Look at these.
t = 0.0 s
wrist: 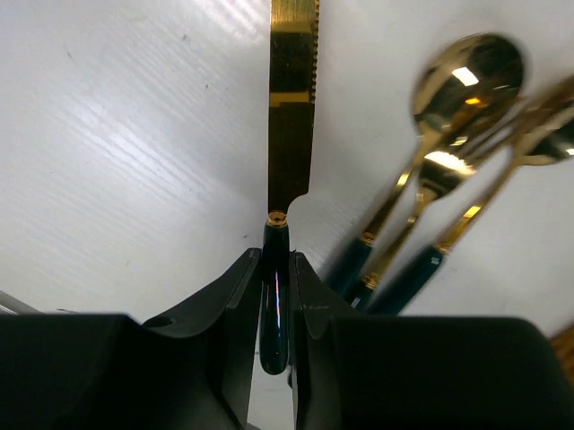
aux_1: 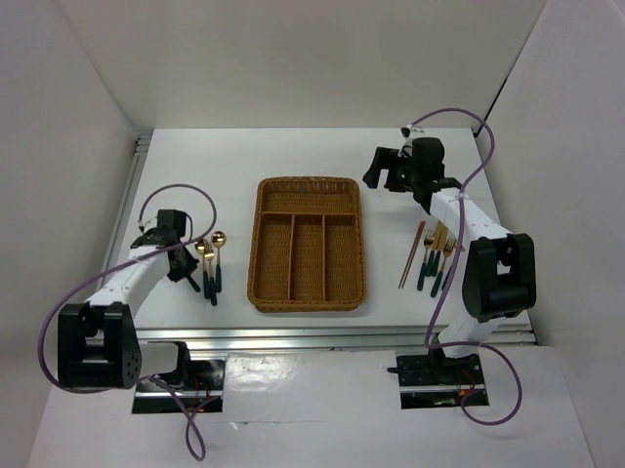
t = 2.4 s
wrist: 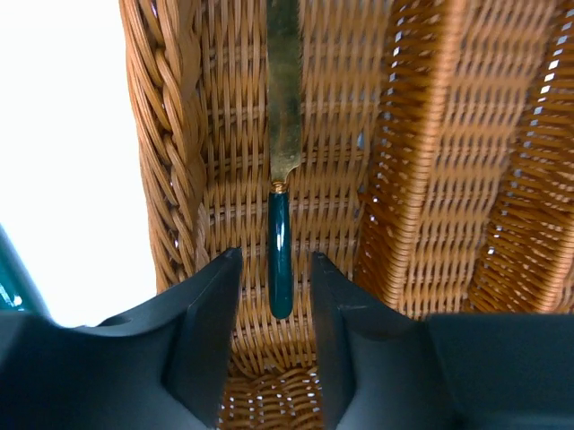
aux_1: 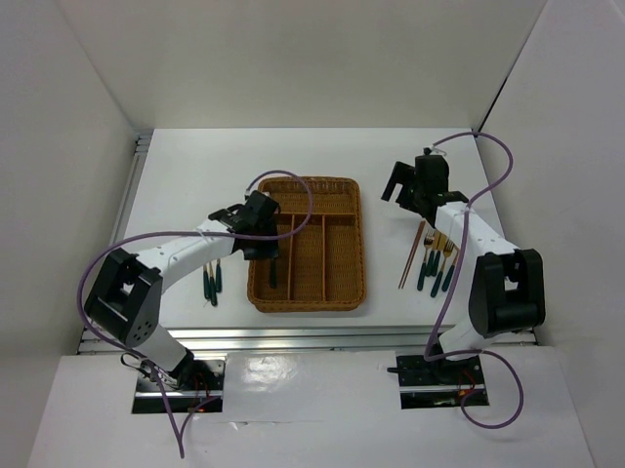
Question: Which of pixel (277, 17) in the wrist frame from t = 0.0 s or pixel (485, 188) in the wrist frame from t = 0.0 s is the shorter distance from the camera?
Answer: Pixel (277, 17) in the wrist frame from t = 0.0 s

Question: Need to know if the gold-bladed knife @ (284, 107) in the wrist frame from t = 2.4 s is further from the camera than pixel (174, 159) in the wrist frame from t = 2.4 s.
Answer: Yes

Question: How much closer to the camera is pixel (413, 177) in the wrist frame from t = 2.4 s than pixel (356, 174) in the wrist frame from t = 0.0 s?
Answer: 1.1 in

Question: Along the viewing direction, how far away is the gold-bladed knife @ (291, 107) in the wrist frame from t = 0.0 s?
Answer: 4.8 in

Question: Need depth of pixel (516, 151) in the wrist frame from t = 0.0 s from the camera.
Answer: 6.4 in

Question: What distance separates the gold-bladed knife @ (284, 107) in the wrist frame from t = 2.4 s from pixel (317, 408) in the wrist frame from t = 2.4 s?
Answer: 7.0 in

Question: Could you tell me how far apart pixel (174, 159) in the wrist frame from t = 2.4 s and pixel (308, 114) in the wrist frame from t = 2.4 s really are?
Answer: 3.0 in

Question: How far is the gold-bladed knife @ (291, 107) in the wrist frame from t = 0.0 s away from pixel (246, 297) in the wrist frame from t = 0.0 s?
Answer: 2.6 in

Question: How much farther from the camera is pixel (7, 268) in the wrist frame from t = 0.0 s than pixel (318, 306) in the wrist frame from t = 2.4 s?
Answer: 2.8 in

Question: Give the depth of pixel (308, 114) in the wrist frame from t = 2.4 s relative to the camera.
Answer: 6.7 in

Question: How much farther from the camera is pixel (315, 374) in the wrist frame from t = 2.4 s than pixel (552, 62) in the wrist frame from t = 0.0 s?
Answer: 3.6 in

